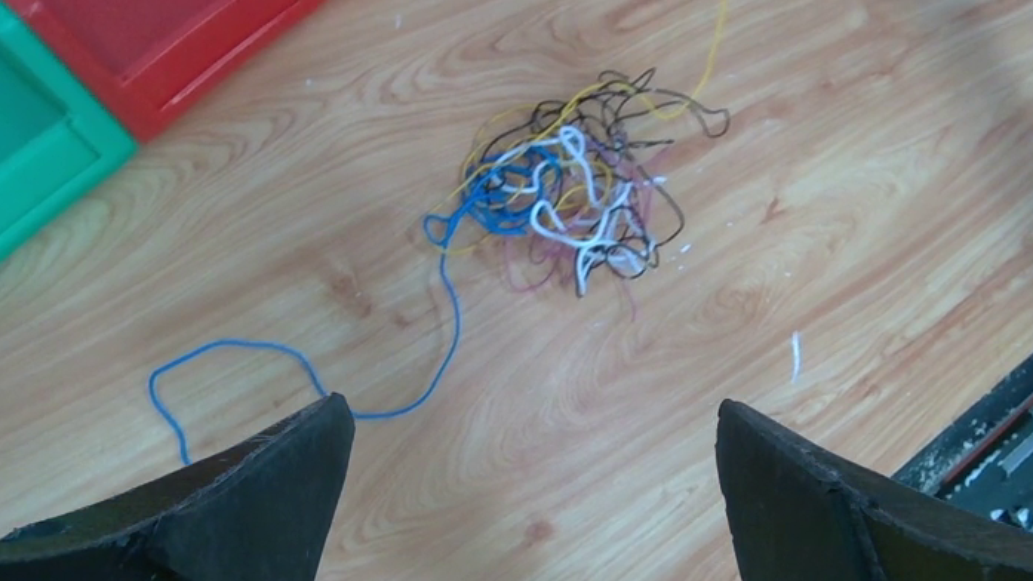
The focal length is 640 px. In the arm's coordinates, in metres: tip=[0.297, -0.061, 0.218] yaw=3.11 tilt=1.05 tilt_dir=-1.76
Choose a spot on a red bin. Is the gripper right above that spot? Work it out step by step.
Red bin: at (147, 64)
Going straight down, the gripper lands at: (427, 420)
Gap right in the picture ≈ -0.137 m
Gap up in the picture ≈ 0.154 m
Picture right, in the arm's axes = (cos(yaw), sin(yaw)) = (cos(3.11), sin(3.11)) = (-1.000, 0.032)
Picture up, in the arm's axes = (-sin(yaw), cos(yaw)) = (-0.032, -1.000)
Move = gap right × picture right + gap up × picture up = -0.137 × (-1.000, 0.032) + 0.154 × (-0.032, -1.000) = (0.132, -0.158) m
Target = tip + move = (0.297, -0.061) + (0.132, -0.158) = (0.429, -0.219) m
Length of the move = √(0.132² + (-0.158)²) = 0.206 m
Lined up (within 0.02 m)? 0.206 ≥ 0.02, so no
